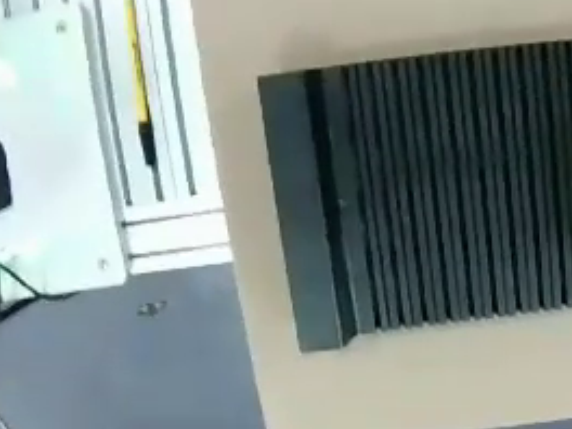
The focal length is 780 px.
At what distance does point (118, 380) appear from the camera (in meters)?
1.575

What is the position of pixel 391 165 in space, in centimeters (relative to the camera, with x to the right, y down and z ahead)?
(6.6, -3.1, 48.6)

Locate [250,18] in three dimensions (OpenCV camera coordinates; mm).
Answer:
(-26, -129, 501)

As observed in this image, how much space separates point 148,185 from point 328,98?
9.68 inches

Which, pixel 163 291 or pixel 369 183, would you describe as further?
pixel 163 291

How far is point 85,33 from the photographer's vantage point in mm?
649

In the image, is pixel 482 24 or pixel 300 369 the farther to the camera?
pixel 300 369

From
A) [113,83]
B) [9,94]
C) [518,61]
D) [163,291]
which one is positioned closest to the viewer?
[518,61]

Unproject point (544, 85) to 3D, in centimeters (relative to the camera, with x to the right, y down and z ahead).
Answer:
(16.1, -8.3, 46.5)

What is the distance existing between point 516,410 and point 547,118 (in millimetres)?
214

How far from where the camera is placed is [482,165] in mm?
480

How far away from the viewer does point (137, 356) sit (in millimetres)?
1558

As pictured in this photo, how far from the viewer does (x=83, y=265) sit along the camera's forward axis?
2.234ft

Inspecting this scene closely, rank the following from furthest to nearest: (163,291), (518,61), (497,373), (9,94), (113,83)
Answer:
(163,291), (113,83), (9,94), (497,373), (518,61)

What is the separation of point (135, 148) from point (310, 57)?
0.741 ft

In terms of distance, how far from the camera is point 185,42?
25.32 inches

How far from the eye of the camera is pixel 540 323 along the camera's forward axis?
0.514m

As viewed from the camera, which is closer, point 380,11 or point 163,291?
point 380,11

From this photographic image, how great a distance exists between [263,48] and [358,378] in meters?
0.237

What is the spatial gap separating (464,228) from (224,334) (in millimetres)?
1086

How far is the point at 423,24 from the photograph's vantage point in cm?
48.8

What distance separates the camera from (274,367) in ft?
1.788

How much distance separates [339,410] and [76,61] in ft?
1.197
